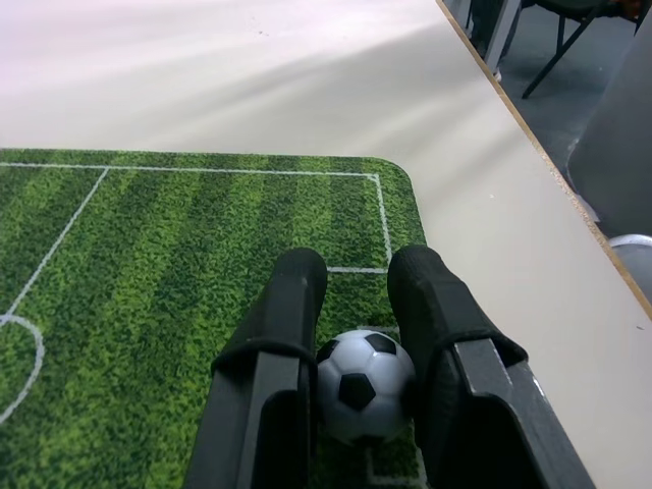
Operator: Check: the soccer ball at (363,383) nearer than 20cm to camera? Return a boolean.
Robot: true
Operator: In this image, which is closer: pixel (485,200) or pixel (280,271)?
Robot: pixel (280,271)
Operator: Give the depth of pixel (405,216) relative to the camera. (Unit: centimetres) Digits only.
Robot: 14.0
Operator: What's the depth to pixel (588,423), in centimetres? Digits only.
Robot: 9.0
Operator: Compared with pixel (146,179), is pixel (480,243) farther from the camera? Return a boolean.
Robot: false
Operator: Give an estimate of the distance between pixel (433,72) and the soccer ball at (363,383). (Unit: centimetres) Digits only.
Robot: 20.9
